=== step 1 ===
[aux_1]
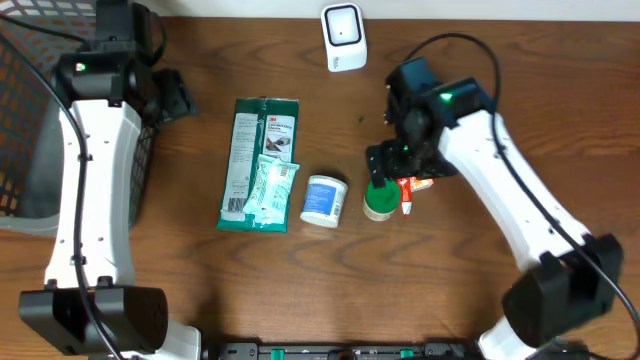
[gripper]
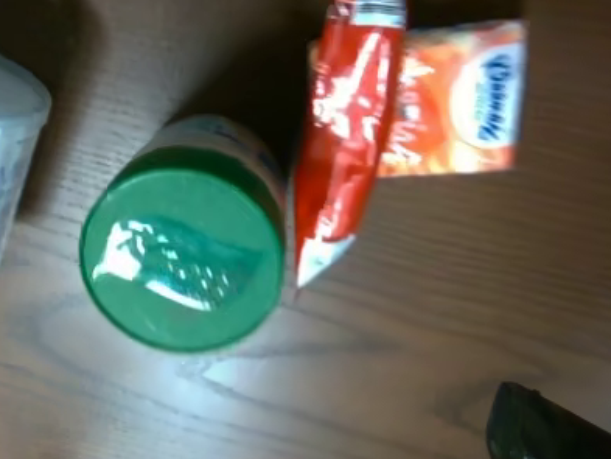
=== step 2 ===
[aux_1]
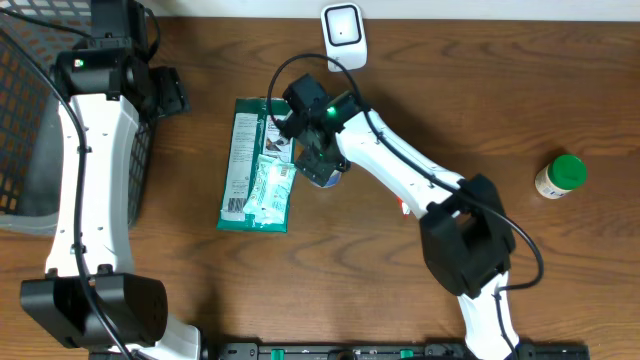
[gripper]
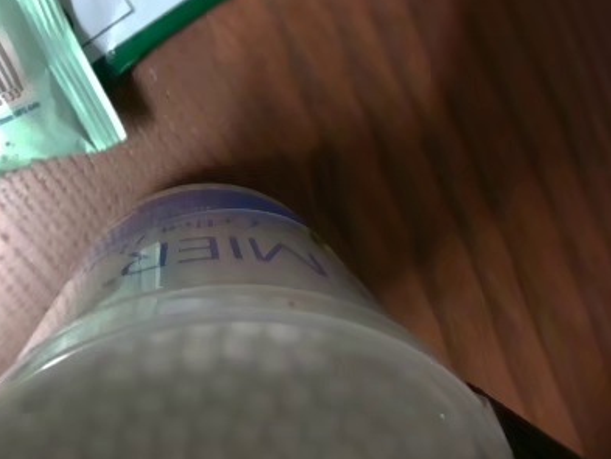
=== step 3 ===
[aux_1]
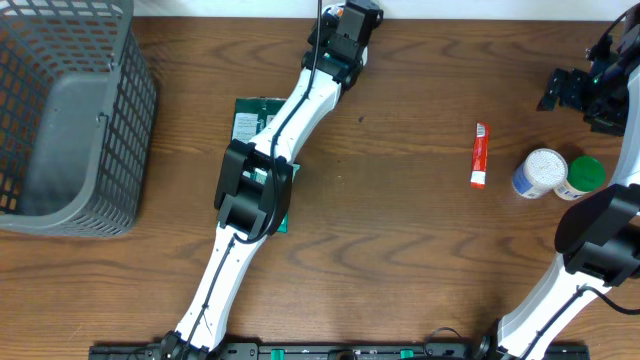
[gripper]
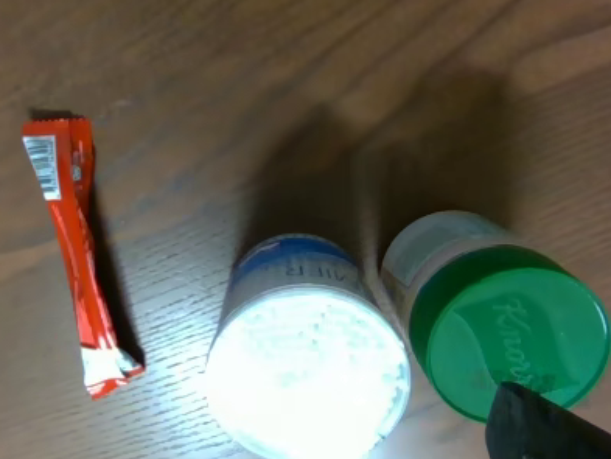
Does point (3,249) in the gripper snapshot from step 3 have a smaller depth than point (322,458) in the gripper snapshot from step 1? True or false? True.
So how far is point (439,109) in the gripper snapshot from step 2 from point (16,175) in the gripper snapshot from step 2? 12.5 centimeters.
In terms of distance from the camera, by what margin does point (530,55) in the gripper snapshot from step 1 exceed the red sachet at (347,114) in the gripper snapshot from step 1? 3.5 centimeters.
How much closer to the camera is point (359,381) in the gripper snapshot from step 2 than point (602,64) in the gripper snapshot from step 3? 19.2 centimeters.
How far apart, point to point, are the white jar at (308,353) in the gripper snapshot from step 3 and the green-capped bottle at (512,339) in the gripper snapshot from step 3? 7.4 centimeters.
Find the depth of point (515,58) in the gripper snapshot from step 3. 25.1 centimeters.
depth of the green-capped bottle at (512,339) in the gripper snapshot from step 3 19.5 centimeters.
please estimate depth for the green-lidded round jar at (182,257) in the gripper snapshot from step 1 15.0 centimeters.
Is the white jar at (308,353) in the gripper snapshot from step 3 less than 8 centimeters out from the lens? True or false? False.
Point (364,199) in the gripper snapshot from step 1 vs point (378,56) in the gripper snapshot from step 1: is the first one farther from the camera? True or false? True.
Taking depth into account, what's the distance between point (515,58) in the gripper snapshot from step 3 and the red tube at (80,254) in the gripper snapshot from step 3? 22.9 centimeters.
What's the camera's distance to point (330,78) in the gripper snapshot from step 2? 14.8 centimeters.
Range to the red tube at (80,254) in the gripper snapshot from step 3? 24.4 centimeters.
